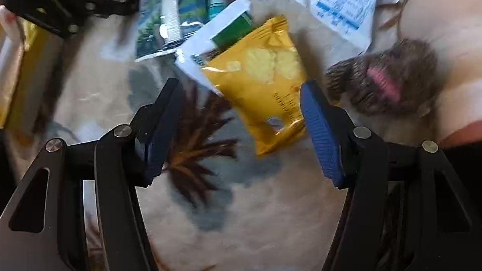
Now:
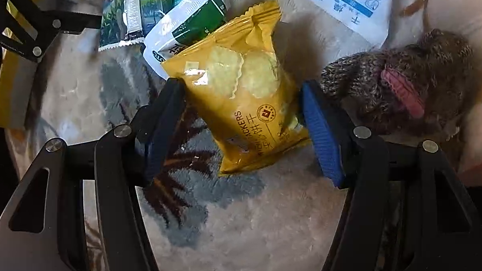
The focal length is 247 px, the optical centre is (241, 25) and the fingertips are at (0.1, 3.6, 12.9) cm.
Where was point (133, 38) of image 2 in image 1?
[173, 47]
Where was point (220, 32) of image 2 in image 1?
[248, 38]
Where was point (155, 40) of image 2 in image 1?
[193, 46]
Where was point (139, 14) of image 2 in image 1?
[178, 26]
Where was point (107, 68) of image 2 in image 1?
[136, 74]
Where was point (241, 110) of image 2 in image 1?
[278, 91]
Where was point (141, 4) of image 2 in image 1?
[180, 18]
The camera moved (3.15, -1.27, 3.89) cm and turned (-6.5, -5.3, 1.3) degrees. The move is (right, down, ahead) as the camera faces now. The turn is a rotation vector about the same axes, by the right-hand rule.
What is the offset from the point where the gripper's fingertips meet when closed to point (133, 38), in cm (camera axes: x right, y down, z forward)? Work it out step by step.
In image 1: (173, 47)
Lens distortion: too large to triangulate
Estimated depth ≈ 13.9 cm
Right of the camera ≈ -6.5 cm
Down from the camera ≈ 0.8 cm
Offset = (right, down, depth) − fingertips = (-6.5, 0.8, 13.9) − (0.1, 3.6, 12.9) = (-6.6, -2.8, 1.0) cm
If I closed now, would that point be between the fingertips? no
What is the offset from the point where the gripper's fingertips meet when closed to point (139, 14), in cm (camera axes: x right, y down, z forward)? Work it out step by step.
In image 1: (178, 26)
Lens distortion: too large to triangulate
Estimated depth ≈ 13.8 cm
Right of the camera ≈ -6.1 cm
Down from the camera ≈ -0.7 cm
Offset = (right, down, depth) − fingertips = (-6.1, -0.7, 13.8) − (0.1, 3.6, 12.9) = (-6.2, -4.3, 0.9) cm
If I closed now, would that point be between the fingertips? no
